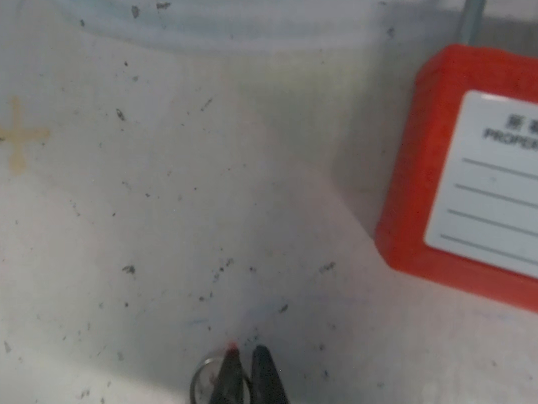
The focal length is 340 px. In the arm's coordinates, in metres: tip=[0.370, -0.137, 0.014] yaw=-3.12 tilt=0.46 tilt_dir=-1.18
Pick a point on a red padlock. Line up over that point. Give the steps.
Red padlock: pixel (514, 183)
Where the gripper would land: (244, 351)
Gap right in the picture: about 0.058 m
Gap up in the picture: about 0.049 m
Picture right, in the arm's axes = (cos(yaw), sin(yaw)) = (cos(-3.12), sin(-3.12)) = (-1.000, -0.022)
Picture up, in the arm's axes = (-sin(yaw), cos(yaw)) = (0.022, -1.000)
Move = gap right * picture right + gap up * picture up = 0.058 * (-1.000, -0.022) + 0.049 * (0.022, -1.000) = (-0.057, -0.050) m
Goal = tip + move = (0.370, -0.137) + (-0.057, -0.050) = (0.313, -0.187) m
Length of the move = sqrt((-0.057)^2 + (-0.050)^2) = 0.076 m
Lined up already (within 0.02 m)? 0.076 >= 0.02, so no
